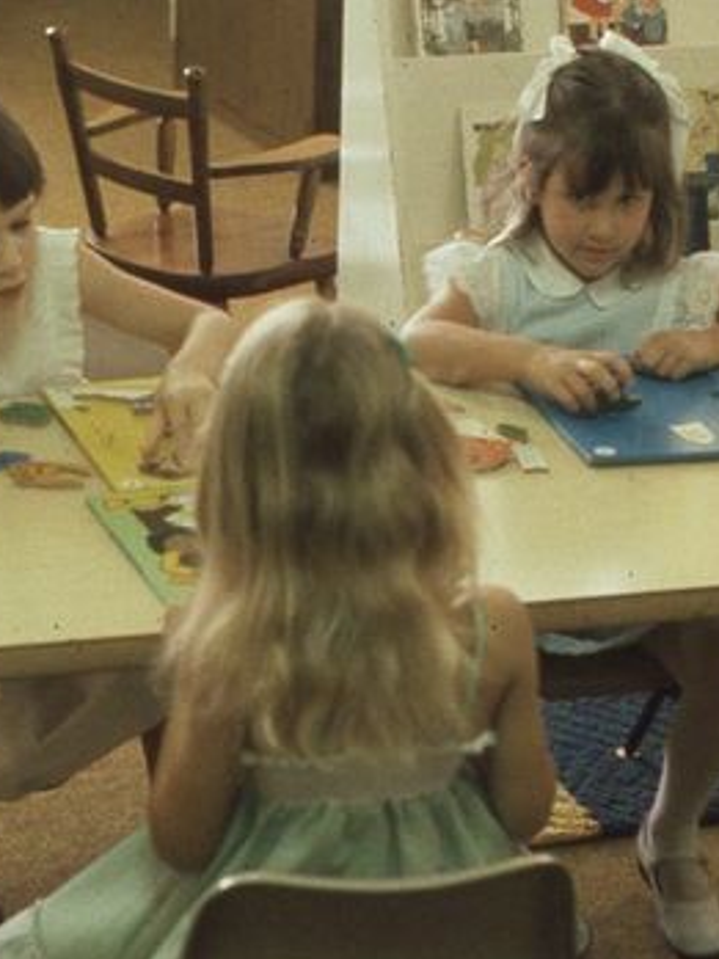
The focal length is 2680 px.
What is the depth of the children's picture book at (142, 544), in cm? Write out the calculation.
Endpoints: (95, 493), (178, 600)
True span ≈ 11.7 cm
Apparent span = √((178 - 95)² + (600 - 493)²) = 135 px
Depth = focal length × true span / apparent span = 2680 × 11.7 / 135 = 232.3 cm
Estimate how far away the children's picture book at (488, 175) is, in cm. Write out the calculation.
Endpoints: (488, 115), (487, 238)
True span ≈ 18.3 cm
Apparent span = √((488 - 487)² + (238 - 115)²) = 123 px
Depth = focal length × true span / apparent span = 2680 × 18.3 / 123 = 398.7 cm
